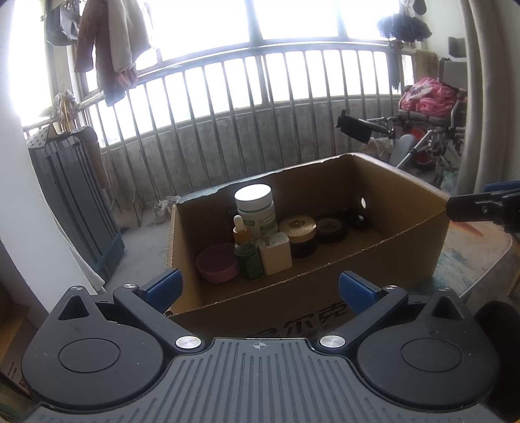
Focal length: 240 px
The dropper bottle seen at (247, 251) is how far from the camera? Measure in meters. 0.363 meters
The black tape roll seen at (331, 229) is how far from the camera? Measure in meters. 0.423 meters
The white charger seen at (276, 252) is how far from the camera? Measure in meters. 0.376 meters
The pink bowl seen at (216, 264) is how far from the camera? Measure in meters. 0.404 meters
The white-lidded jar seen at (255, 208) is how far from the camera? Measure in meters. 0.370 meters
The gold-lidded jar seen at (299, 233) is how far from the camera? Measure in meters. 0.396 meters
